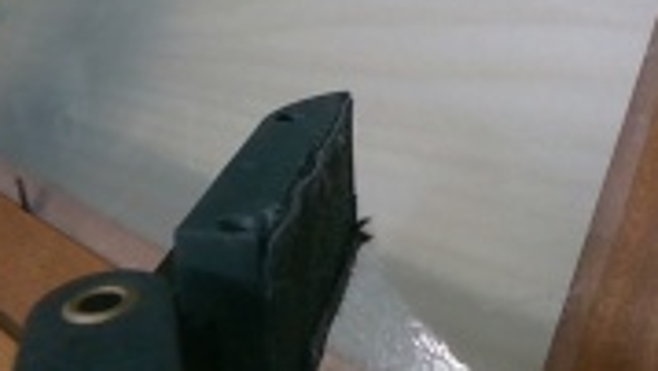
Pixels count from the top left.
Guess how far the spot at pixel (656, 189) is from the lens.
approximately 8.1 cm
What is the Euclidean distance between the spot at pixel (64, 310) and the spot at pixel (284, 317)?
approximately 1.8 cm
How far is it from the spot at pixel (656, 189) over to the spot at pixel (656, 339)?
approximately 1.6 cm
How far back from the lens is the spot at pixel (284, 317)?
approximately 7.5 cm
Range to the spot at pixel (656, 339)?
approximately 7.7 cm
Give me the range from the camera to the spot at pixel (64, 310).
approximately 7.2 cm
Along the viewing direction, how far away is the spot at pixel (215, 347)?
approximately 7.3 cm
I'd like the distance from the camera to the spot at pixel (259, 189).
approximately 7.8 cm
